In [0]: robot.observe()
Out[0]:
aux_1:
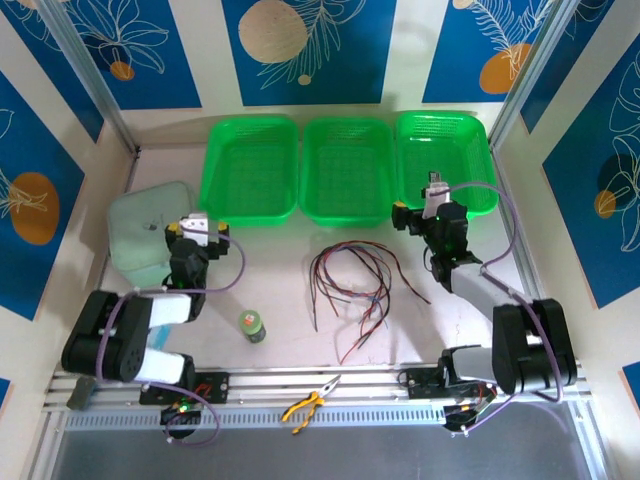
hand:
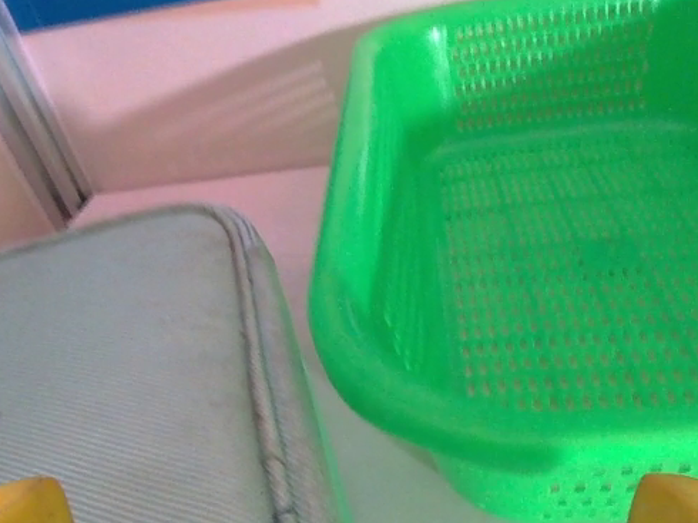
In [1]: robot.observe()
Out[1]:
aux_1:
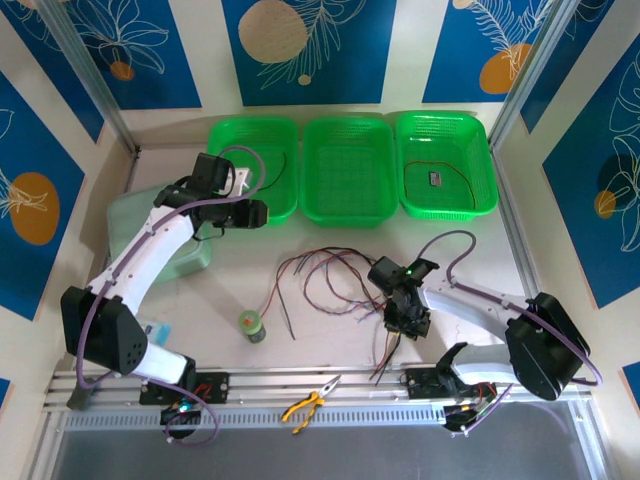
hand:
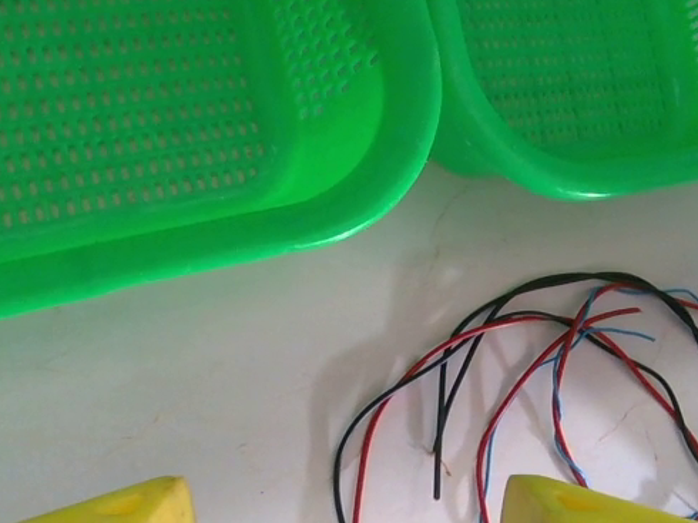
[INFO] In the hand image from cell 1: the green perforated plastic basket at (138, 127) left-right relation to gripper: Left.
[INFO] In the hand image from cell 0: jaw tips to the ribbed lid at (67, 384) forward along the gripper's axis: 7.3 cm.
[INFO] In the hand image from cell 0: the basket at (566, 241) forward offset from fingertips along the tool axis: 23.2 cm.
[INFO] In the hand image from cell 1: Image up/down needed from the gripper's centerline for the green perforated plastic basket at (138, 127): Up.
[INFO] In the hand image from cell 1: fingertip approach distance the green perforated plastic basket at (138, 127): 20.2 cm.
